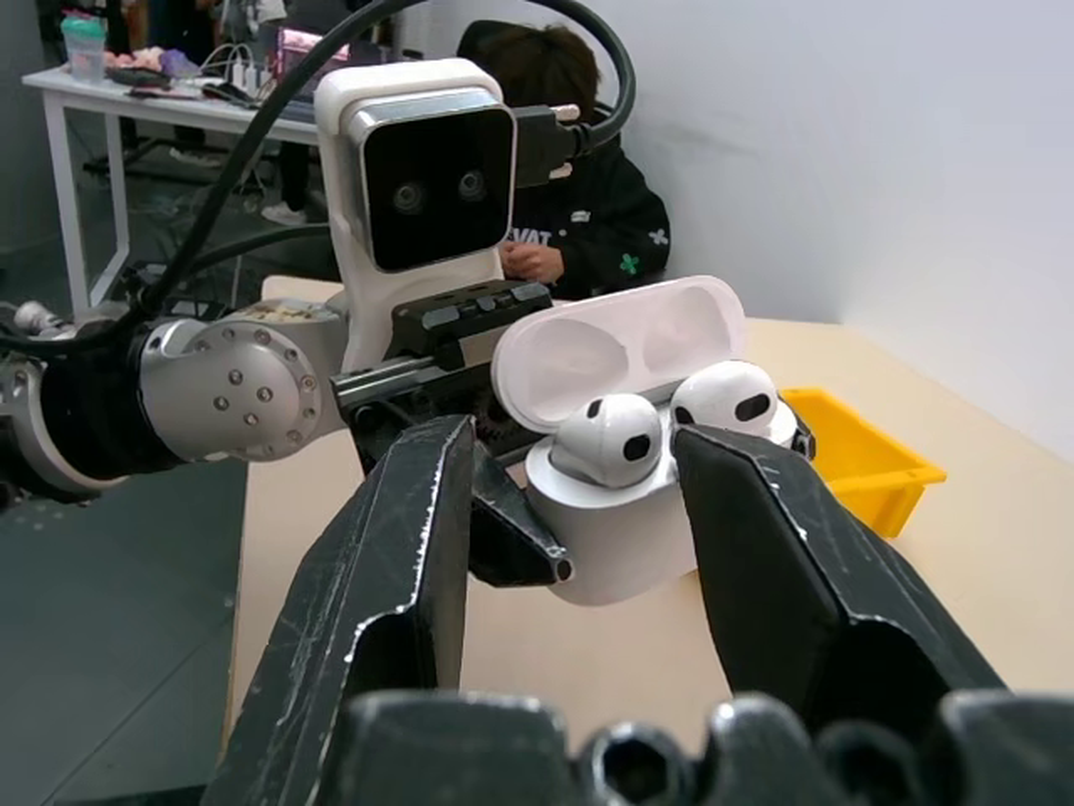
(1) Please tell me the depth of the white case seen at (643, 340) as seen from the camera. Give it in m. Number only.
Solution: 0.129
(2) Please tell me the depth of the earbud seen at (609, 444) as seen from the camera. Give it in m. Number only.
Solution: 0.108
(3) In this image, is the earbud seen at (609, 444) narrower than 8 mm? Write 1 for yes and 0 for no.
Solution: 0
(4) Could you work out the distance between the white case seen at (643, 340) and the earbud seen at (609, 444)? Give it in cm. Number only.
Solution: 2.9
